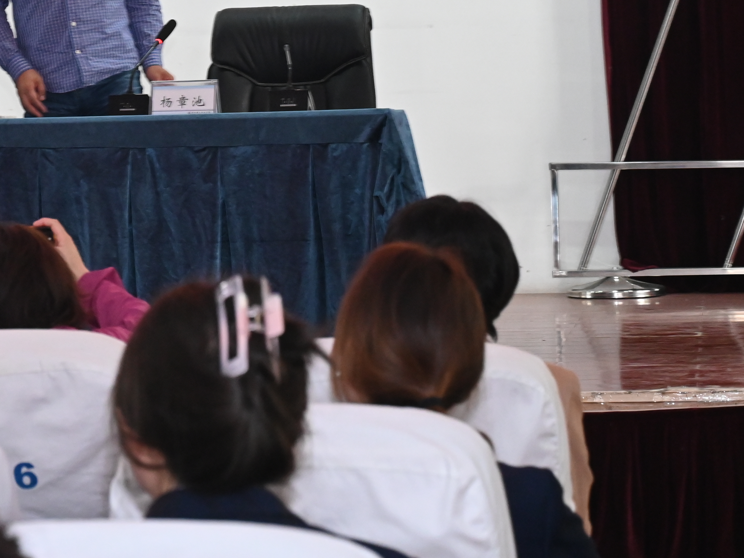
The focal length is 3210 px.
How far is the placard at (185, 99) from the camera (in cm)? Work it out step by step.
Edges: (150, 98), (219, 96)
Actual span ≈ 20.3 cm
Apparent span = sqrt((219 - 150)^2 + (98 - 96)^2) = 69 px
Distance from the camera = focal length * actual span / apparent span = 3210 * 20.3 / 69 = 944.4 cm
